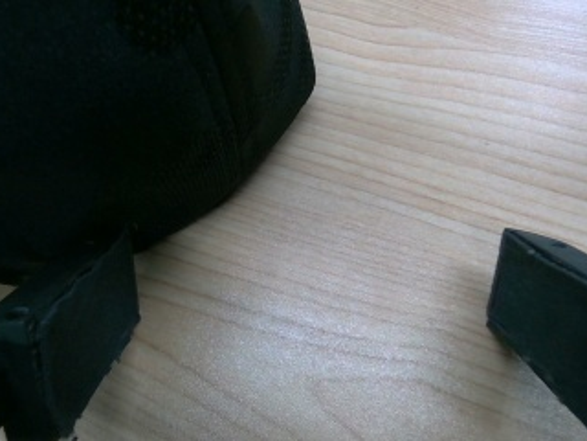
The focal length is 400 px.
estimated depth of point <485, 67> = 16.0 centimetres
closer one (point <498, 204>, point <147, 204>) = Point <147, 204>
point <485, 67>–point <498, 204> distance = 6.3 centimetres
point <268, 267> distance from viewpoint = 11.8 centimetres
